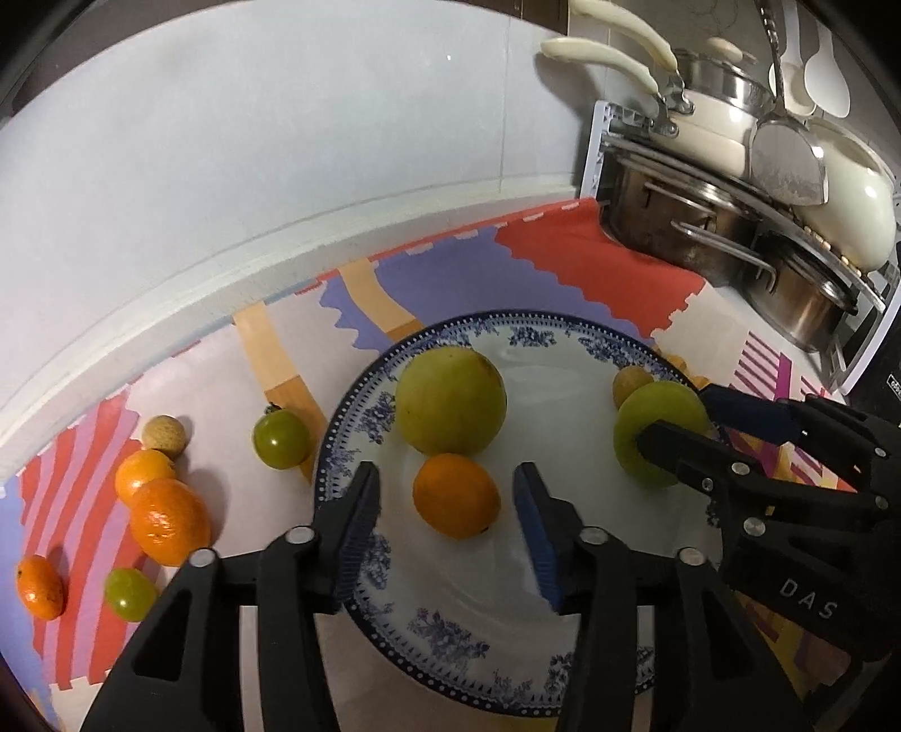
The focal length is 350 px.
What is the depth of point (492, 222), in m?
0.31
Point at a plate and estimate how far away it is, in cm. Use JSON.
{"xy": [458, 614], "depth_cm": 10.7}
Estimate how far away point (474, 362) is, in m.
0.14
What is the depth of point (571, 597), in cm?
6.2
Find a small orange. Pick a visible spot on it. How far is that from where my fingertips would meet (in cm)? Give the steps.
Where the fingertips would meet: pixel (446, 473), depth ≈ 13.1 cm
Small orange: pixel (455, 494), depth ≈ 12.1 cm
Ahead = object depth - fingertip depth = 12.1 - 13.1 = -1.0 cm
Right of the fingertips ≈ 0.3 cm
Down from the fingertips ≈ 0.6 cm
Straight-line distance = sqrt(ahead^2 + right^2 + down^2) = sqrt((-1.0)^2 + 0.3^2 + 0.6^2) = 1.2 cm
